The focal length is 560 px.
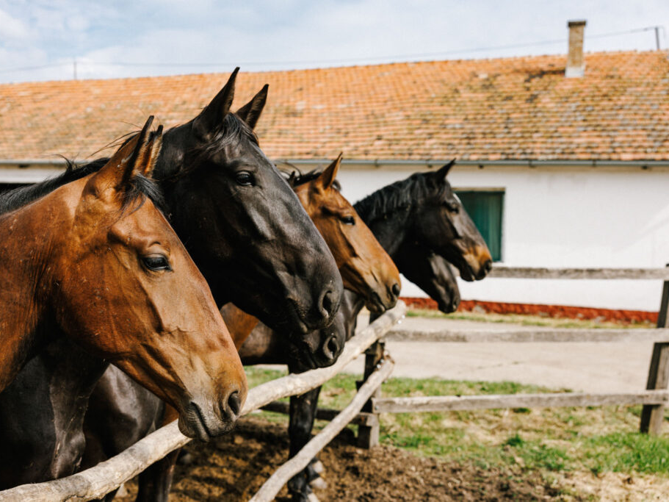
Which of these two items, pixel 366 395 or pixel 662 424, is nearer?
pixel 366 395

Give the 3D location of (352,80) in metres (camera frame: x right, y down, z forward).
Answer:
(0.53, -4.97, 16.41)

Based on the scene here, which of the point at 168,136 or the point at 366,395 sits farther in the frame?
the point at 366,395

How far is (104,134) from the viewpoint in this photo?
582 inches

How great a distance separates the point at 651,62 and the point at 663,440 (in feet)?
39.7

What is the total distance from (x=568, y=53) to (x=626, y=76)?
1467mm

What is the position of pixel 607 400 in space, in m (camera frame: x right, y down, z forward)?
(2.78, 1.53, 5.81)

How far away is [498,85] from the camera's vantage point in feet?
47.4

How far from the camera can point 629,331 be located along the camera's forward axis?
578cm

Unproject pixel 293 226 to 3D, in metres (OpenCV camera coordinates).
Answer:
(-0.15, -0.09, 2.03)

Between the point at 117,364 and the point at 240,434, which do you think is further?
the point at 240,434

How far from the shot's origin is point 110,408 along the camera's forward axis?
2331mm

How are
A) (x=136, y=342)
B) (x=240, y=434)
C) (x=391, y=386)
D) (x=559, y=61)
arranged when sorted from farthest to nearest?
1. (x=559, y=61)
2. (x=391, y=386)
3. (x=240, y=434)
4. (x=136, y=342)

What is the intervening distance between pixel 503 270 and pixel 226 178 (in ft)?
14.6

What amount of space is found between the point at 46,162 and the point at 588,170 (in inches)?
487

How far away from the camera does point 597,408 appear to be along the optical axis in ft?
21.7

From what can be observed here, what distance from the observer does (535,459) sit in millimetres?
4976

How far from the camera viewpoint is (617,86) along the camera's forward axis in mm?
13485

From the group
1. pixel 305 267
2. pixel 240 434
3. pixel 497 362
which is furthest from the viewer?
pixel 497 362

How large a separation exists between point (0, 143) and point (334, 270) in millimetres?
15797

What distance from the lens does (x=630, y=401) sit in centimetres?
578

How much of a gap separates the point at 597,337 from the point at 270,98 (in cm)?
1192

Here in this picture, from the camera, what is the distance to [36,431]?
1.82m
